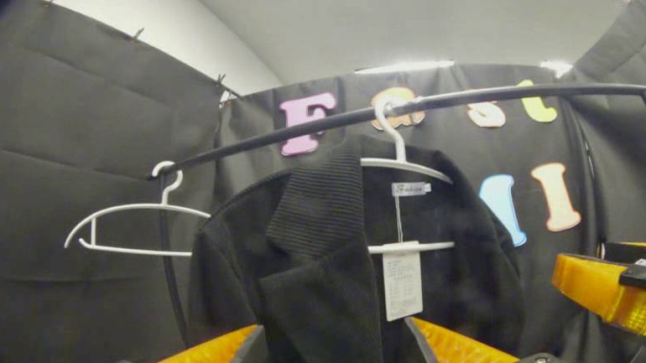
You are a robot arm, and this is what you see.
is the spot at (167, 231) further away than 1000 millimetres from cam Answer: No.
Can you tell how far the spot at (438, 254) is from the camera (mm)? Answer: About 302 millimetres.
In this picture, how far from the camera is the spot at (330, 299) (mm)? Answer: About 195 millimetres.
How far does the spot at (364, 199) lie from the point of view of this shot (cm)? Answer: About 29.1 centimetres.
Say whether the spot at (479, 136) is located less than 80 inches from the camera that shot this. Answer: Yes.
